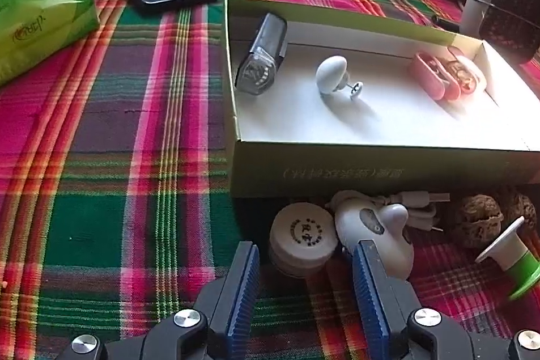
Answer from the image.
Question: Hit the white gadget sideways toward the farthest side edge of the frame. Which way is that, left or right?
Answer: left

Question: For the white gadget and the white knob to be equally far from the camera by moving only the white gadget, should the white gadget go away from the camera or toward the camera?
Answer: away from the camera

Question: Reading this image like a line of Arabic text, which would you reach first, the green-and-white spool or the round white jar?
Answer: the green-and-white spool

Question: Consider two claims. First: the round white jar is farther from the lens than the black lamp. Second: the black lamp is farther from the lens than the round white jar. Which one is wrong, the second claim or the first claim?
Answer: the first claim

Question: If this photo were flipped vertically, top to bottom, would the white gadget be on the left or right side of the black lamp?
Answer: right

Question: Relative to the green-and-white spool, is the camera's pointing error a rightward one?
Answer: no

